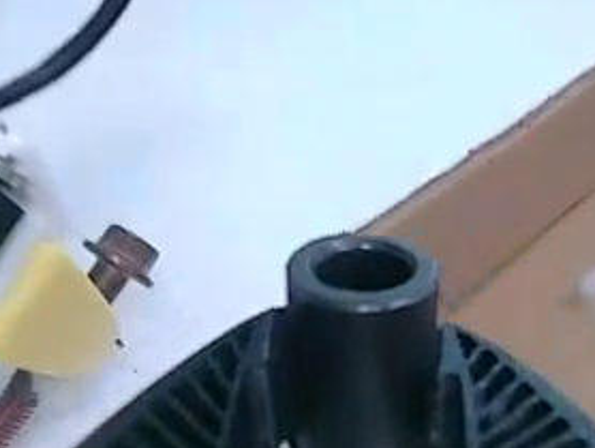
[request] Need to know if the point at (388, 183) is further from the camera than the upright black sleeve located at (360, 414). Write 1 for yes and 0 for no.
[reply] 1
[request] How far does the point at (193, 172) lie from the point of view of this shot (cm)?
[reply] Approximately 35.2 centimeters.
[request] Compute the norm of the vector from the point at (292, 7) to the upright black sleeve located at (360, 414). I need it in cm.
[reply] Approximately 35.0 centimeters.
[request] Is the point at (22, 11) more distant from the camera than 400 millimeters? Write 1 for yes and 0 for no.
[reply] 1
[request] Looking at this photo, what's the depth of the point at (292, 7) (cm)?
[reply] Approximately 44.6 centimeters.
